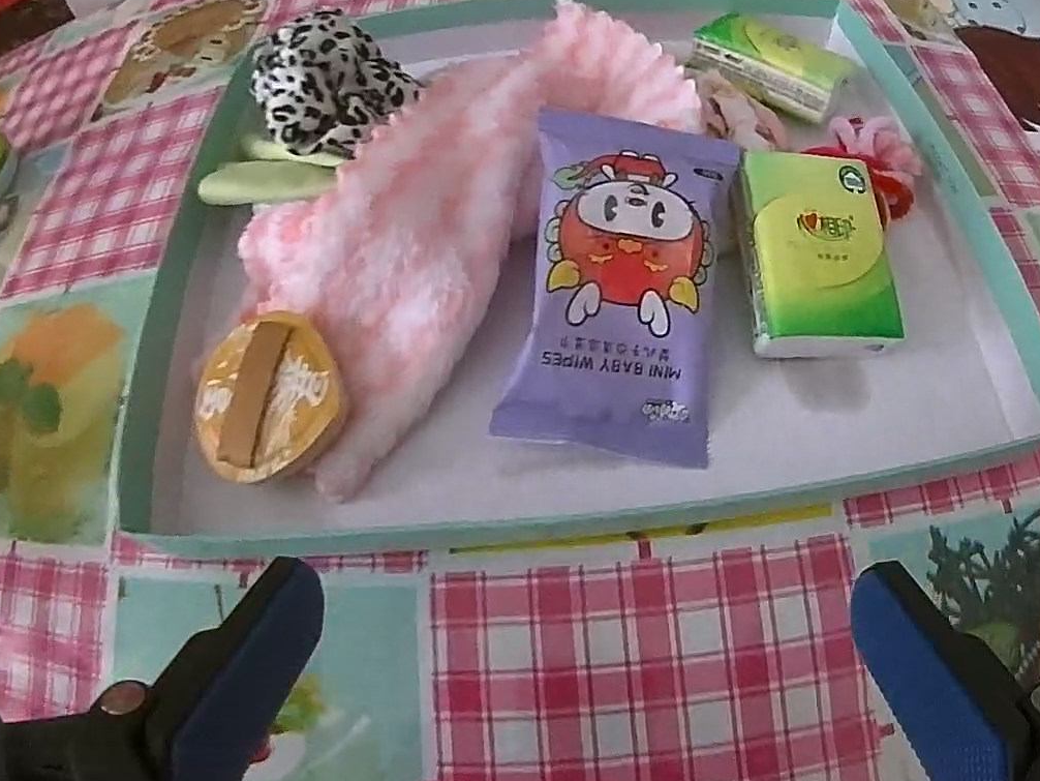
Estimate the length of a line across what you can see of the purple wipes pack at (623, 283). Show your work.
Actual size: about 9.8 cm
Endpoints: (598, 446), (649, 125)
Size in pixels = sqrt((649 - 598)^2 + (446 - 125)^2) = 325 px
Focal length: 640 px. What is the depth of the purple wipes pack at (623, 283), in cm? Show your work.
Depth = focal length * actual size / size in pixels = 640 * 9.8 / 325 = 19.3 cm
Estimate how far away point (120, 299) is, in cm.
21.5
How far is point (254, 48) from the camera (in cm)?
24.0
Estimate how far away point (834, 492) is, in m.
0.160
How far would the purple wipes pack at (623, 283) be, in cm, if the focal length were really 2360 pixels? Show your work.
Depth = focal length * actual size / size in pixels = 2360 * 9.8 / 325 = 71.2 cm
